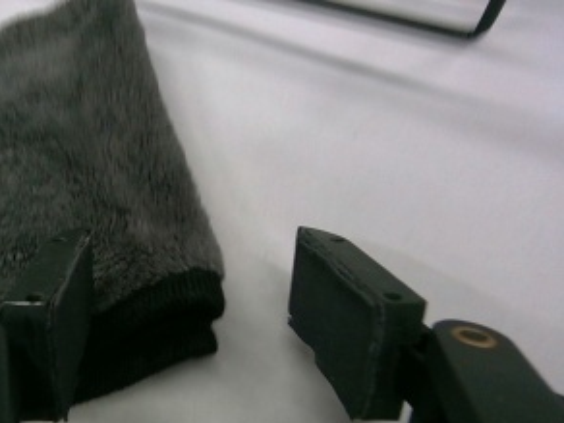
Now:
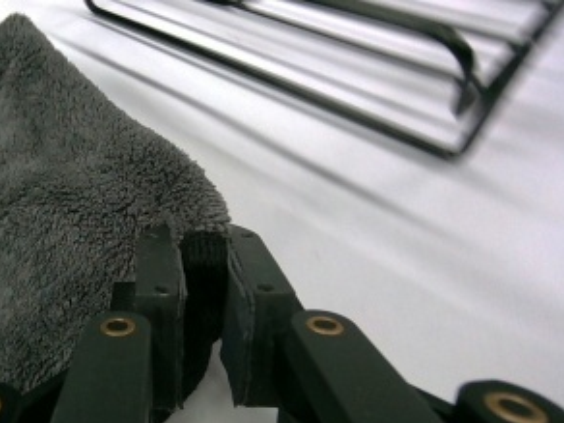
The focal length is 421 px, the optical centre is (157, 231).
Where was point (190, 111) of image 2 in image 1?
[204, 25]
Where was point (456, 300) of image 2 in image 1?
[496, 156]
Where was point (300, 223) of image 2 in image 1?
[332, 109]
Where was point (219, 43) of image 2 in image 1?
out of view
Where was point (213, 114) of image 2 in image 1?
[228, 26]
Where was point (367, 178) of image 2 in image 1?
[392, 64]
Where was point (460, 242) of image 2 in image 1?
[491, 107]
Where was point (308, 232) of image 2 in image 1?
[341, 116]
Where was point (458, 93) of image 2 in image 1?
out of view
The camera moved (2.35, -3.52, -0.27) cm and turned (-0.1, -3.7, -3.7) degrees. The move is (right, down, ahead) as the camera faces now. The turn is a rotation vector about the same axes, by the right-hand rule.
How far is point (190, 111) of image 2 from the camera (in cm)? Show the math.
In image 1: (204, 25)
Lens distortion: small
Without the rotation = (204, 25) rotated by (0.1, 3.7, 3.7) degrees = (245, 26)
Parallax in y = 26 - 111 = -85 px
Pixels from centre = 26 - 231 = -205 px
Depth = (focal length · move down - pixels from centre · move ahead) / parallax = (421 · (-3.52) - (-205) · (-0.27)) / (-85) = (-1481.92 - 55.35) / (-85) = -1537.27 / (-85) = 18.1 cm
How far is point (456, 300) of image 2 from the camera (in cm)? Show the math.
In image 1: (496, 156)
Lens distortion: small
Without the rotation = (496, 156) rotated by (0.1, 3.7, 3.7) degrees = (548, 175)
Parallax in y = 175 - 300 = -125 px
Pixels from centre = 175 - 231 = -56 px
Depth = (focal length · move down - pixels from centre · move ahead) / parallax = (421 · (-3.52) - (-56) · (-0.27)) / (-125) = (-1481.92 - 15.12) / (-125) = -1497.04 / (-125) = 12.0 cm
